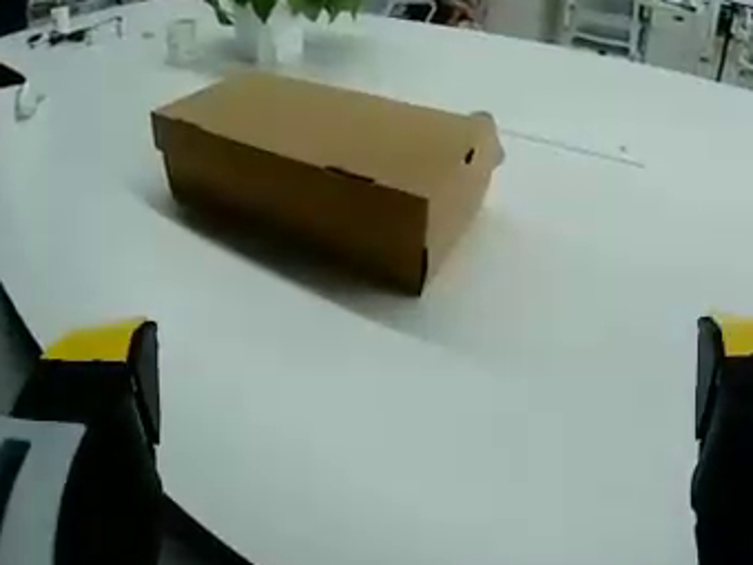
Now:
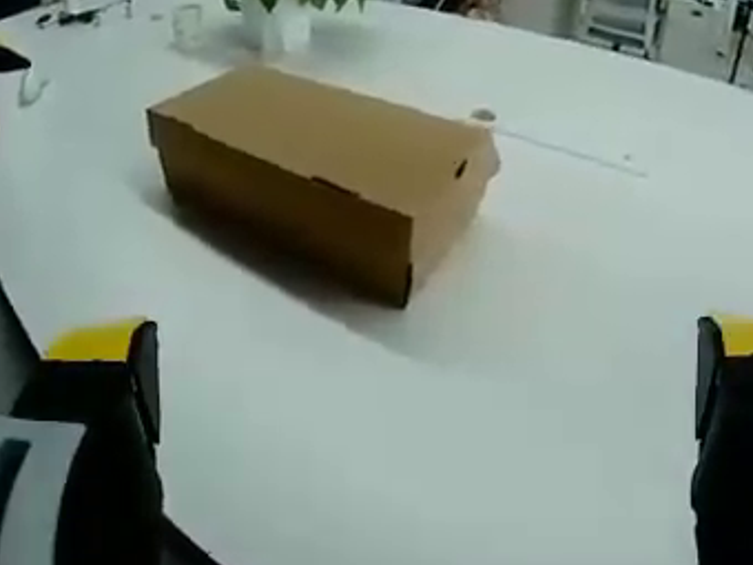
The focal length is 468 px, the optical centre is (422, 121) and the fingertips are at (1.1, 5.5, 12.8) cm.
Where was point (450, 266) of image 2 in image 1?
[459, 256]
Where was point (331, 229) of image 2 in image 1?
[342, 219]
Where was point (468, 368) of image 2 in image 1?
[482, 355]
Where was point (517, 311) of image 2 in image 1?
[529, 296]
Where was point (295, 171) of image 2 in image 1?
[308, 161]
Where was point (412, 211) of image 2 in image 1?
[427, 193]
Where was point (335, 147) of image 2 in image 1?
[345, 139]
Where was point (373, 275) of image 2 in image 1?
[386, 263]
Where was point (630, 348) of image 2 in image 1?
[640, 331]
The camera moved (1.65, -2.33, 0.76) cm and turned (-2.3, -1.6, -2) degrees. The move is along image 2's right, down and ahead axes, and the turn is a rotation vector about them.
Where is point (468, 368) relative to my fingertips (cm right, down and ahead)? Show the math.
Match in image 1: (482, 355)
Lens distortion: too large to triangulate
Depth by eye ~ 28.5 cm
Right of the camera ~ 3.1 cm
Down from the camera ~ 16.9 cm
From the fingertips = (right, down, depth) - fingertips = (3.1, 16.9, 28.5) - (1.1, 5.5, 12.8) = (2.0, 11.4, 15.7) cm
Between the fingers? no
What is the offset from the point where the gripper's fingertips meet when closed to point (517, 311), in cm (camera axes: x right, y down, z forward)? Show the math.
Match in image 1: (529, 296)
Lens distortion: too large to triangulate
Depth by eye ~ 33.7 cm
Right of the camera ~ 7.4 cm
Down from the camera ~ 14.8 cm
From the fingertips = (right, down, depth) - fingertips = (7.4, 14.8, 33.7) - (1.1, 5.5, 12.8) = (6.3, 9.3, 20.9) cm
Between the fingers? no
